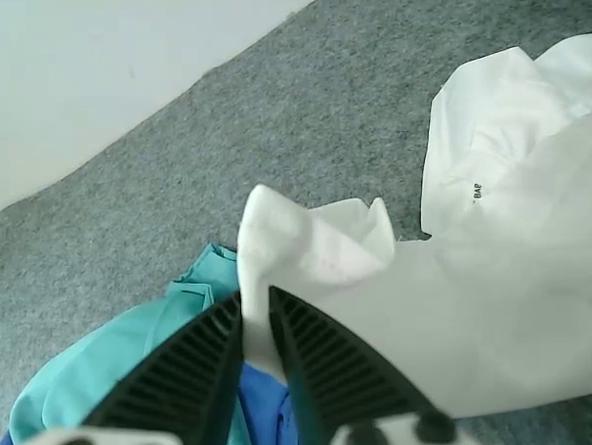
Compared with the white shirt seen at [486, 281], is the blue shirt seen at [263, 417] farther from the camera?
Yes.
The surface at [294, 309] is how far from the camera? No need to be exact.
12 centimeters.
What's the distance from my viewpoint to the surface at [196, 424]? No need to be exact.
8 centimeters.
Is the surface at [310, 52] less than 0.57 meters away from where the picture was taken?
Yes.
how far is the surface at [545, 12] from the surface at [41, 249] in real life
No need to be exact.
53 centimeters.
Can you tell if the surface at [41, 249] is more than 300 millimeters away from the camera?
Yes.
